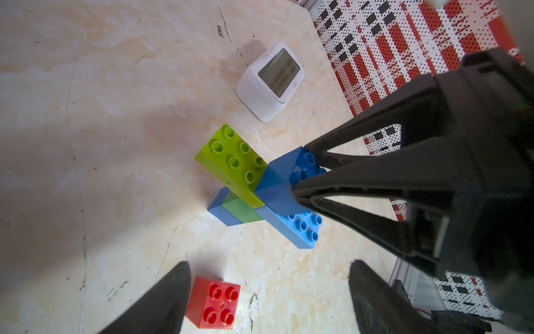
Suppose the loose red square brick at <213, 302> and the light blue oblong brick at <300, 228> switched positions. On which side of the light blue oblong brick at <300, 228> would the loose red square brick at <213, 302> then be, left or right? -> Right.
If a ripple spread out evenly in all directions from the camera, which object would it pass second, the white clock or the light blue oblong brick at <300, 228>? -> The white clock.
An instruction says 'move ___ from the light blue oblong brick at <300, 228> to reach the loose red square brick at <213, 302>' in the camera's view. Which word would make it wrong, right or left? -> Right.
